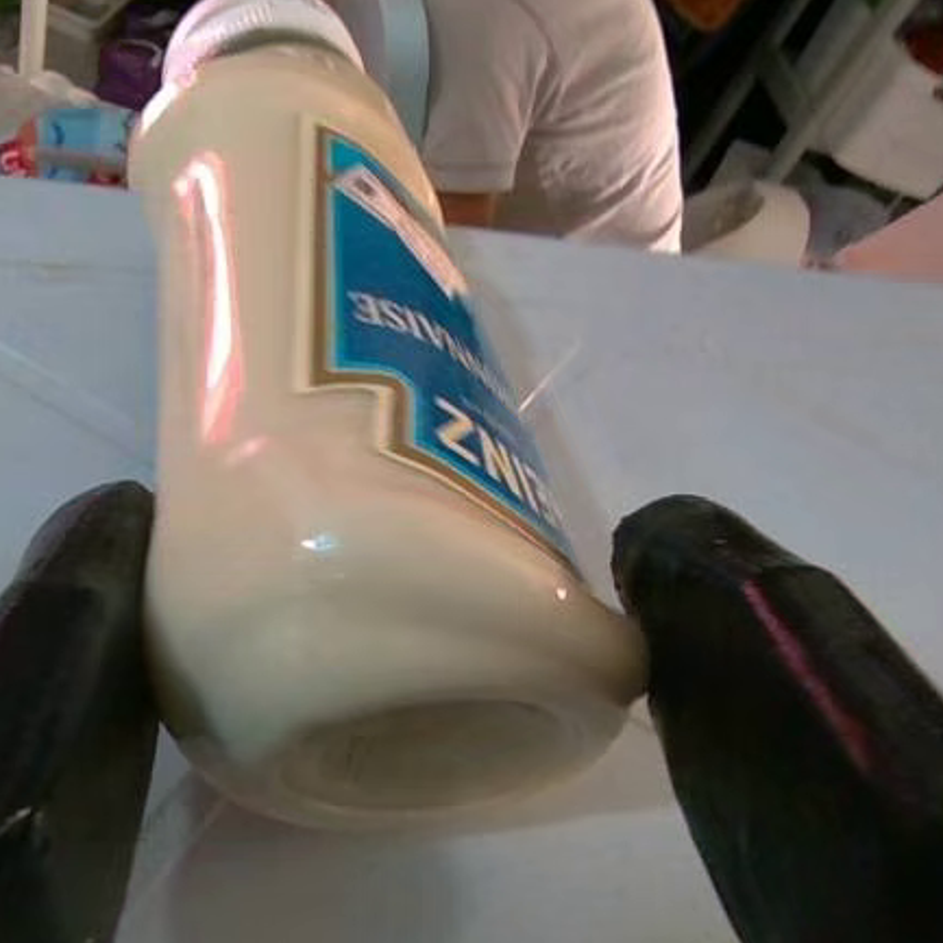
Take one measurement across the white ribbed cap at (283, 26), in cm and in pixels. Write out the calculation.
Actual size ≈ 2.9 cm
Edges: (174, 34), (343, 22)
Size in pixels = √((343 − 174)² + (34 − 22)²) = 169 px
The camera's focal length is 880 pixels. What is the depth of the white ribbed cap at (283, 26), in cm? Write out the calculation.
Distance from the camera = focal length × actual size / size in pixels = 880 × 2.9 / 169 = 15.1 cm
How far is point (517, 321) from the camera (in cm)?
17.5
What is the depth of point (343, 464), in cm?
7.7
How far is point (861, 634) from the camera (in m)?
0.068
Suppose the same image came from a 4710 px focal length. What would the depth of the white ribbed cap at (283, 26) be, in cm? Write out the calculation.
Distance from the camera = focal length × actual size / size in pixels = 4710 × 2.9 / 169 = 80.8 cm
